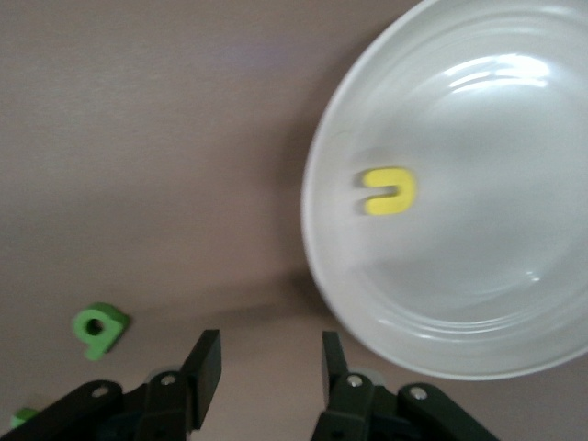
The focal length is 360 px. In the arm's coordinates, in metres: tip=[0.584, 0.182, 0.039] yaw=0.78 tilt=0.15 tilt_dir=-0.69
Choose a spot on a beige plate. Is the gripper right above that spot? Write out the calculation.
Beige plate: at (514, 302)
Spot straight below the gripper: (275, 305)
Offset right in the picture ≈ 0.138 m
Offset up in the picture ≈ 0.001 m
Picture right, in the arm's axes = (cos(yaw), sin(yaw)) = (cos(0.78), sin(0.78)) = (0.711, 0.703)
Picture up, in the arm's axes = (-sin(yaw), cos(yaw)) = (-0.703, 0.711)
Move = offset right × picture right + offset up × picture up = 0.138 × (0.711, 0.703) + 0.001 × (-0.703, 0.711) = (0.097, 0.098) m
Target = tip + move = (0.584, 0.182) + (0.097, 0.098) = (0.681, 0.280) m
Length of the move = √(0.097² + 0.098²) = 0.138 m
Lined up (within 0.02 m)? 0.138 ≥ 0.02, so no
